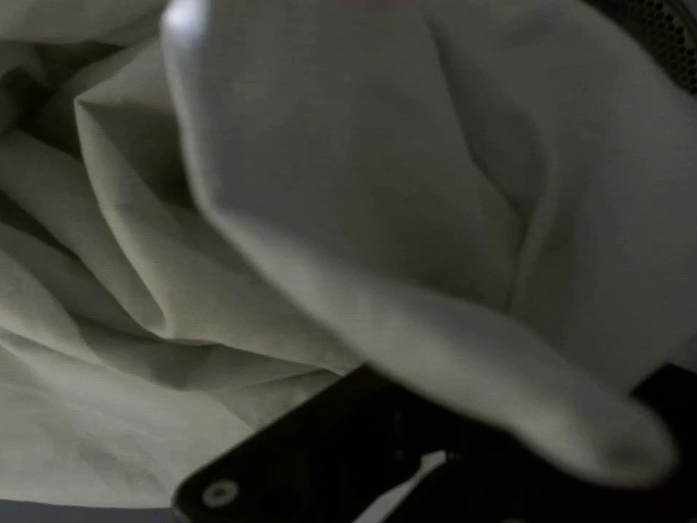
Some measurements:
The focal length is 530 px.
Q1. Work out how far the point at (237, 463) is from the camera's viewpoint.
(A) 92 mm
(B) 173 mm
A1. A

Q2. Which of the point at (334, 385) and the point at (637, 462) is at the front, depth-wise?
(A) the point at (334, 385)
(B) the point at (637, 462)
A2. B

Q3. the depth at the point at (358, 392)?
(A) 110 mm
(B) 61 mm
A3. A

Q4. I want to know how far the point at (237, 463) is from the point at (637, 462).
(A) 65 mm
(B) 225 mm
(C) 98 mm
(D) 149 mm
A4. A

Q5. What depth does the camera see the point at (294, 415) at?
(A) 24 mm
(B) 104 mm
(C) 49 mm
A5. B

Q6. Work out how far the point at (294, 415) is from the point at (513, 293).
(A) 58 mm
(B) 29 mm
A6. A

